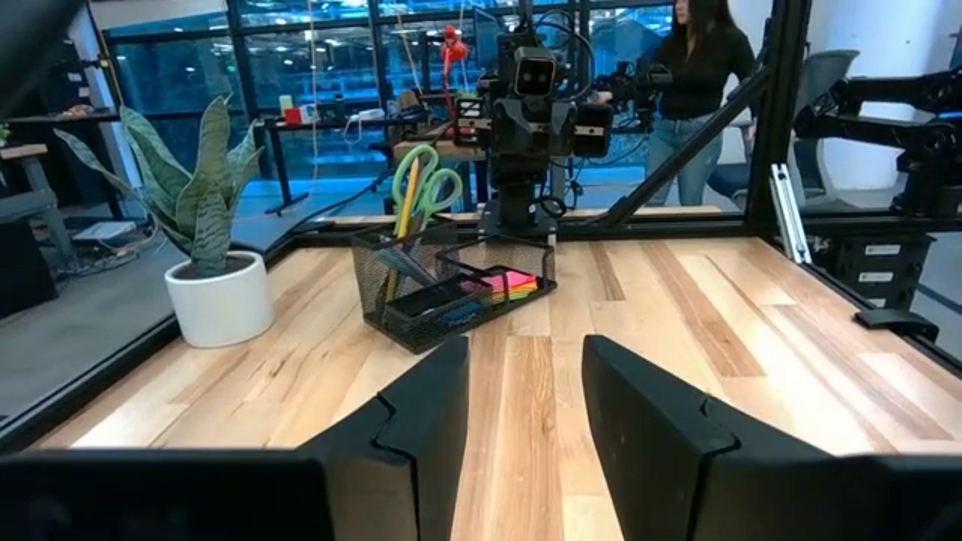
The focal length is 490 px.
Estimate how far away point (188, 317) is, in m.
0.487
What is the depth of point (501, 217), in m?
0.760
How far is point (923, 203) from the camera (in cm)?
73.1
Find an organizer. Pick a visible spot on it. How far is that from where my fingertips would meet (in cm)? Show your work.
Where the fingertips would meet: pixel (529, 360), depth ≈ 11.0 cm
Organizer: pixel (442, 283), depth ≈ 53.4 cm
Forward = object depth − fingertip depth = 53.4 − 11.0 = 42.4 cm
Right of the fingertips ≈ -5.6 cm
Down from the fingertips ≈ -1.1 cm
Distance = √(forward² + right² + down²) = √(42.4² + (-5.6)² + (-1.1)²) = 42.8 cm
